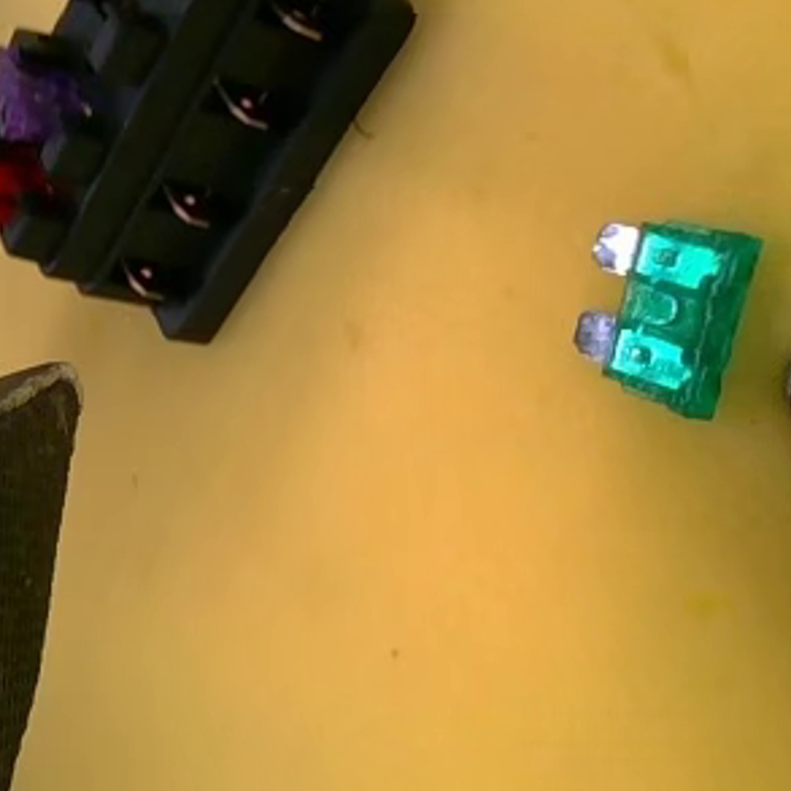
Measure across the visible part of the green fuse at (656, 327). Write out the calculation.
True size ≈ 1.7 cm
Edge pixels: (639, 390), (685, 224)
Size in the image = √((685 - 639)² + (390 - 224)²) = 172 px
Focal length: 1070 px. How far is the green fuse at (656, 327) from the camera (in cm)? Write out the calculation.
Distance = focal length · true size / size in the image = 1070 · 1.7 / 172 = 10.6 cm
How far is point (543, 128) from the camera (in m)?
0.122
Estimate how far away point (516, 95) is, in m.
0.126
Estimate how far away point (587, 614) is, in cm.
11.1
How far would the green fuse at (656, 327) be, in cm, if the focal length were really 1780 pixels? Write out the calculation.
Distance = focal length · true size / size in the image = 1780 · 1.7 / 172 = 17.6 cm
